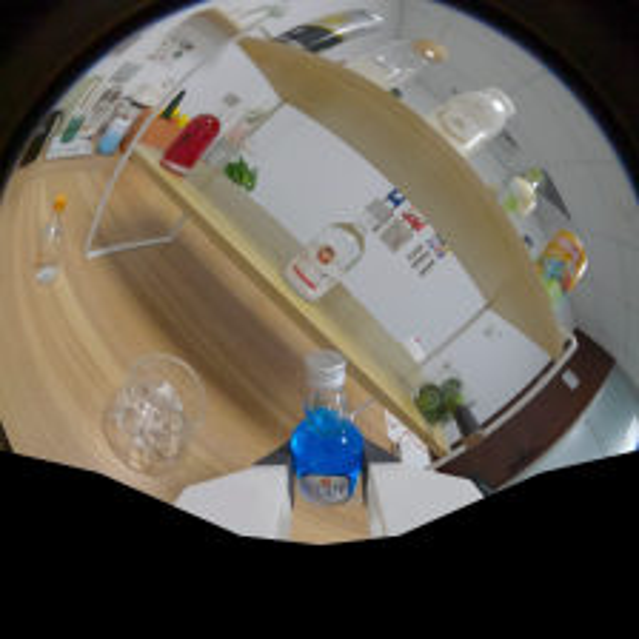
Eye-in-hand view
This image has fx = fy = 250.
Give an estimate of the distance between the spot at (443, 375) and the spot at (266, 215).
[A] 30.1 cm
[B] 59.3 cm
A
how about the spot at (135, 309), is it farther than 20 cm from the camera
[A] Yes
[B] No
A
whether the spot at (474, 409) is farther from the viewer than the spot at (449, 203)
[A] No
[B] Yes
B
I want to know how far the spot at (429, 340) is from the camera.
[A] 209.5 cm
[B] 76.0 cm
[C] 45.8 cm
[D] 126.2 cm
A
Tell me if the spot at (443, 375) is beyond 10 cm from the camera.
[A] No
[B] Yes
B
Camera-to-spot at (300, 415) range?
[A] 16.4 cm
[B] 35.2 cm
B
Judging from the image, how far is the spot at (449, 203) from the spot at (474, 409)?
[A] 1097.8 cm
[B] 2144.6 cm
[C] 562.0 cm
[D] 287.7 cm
D
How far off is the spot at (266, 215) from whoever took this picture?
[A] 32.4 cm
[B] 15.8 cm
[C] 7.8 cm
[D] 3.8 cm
A
